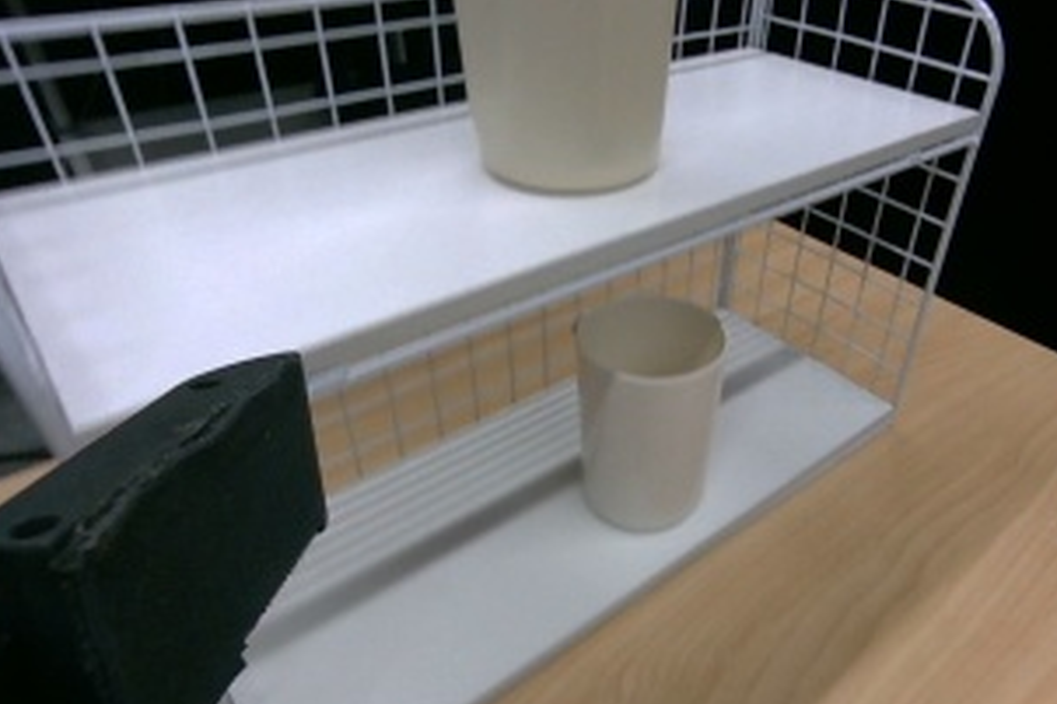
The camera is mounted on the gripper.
Report the depth value at the tall cream tumbler. (in inches)
Around 9.5 inches
Estimate the true distance between the tall cream tumbler @ column 568, row 82 and the small cream cup @ column 652, row 411. (in inches)
Around 5.7 inches
what depth is the small cream cup at
(in inches)
Around 13.3 inches
In the real world, how long is the small cream cup? (in inches)
Around 4.7 inches
I'm about to grab the small cream cup. How wide is it? (in inches)
Around 2.4 inches
